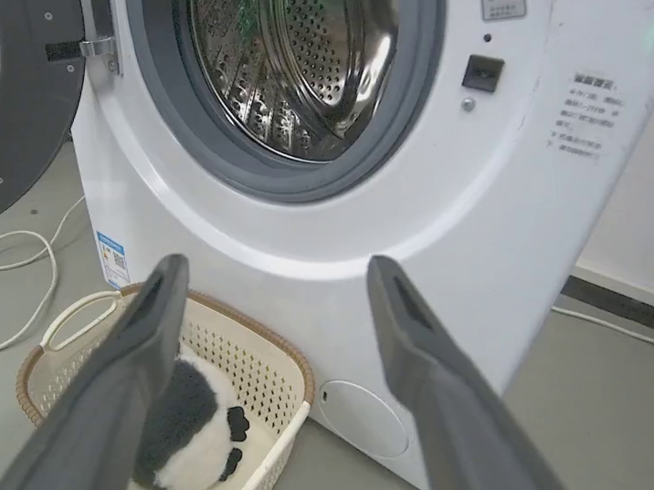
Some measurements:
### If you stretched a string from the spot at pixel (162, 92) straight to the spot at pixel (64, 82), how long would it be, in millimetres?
It comes to 109 mm.

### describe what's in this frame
A gripper is in front of an open white front-load washing machine, with a cream basket holding a black and white fluffy item on the floor beside it.

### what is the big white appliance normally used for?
Washing clothes

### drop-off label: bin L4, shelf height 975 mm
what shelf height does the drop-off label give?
975 mm

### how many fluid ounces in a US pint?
There are 16 US fluid ounces in a US pint.

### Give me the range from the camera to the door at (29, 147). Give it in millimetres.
Around 464 mm.

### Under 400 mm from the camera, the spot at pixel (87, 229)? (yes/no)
No.

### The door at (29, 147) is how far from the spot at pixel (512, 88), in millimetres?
About 481 mm apart.

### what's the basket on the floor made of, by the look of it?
Plastic

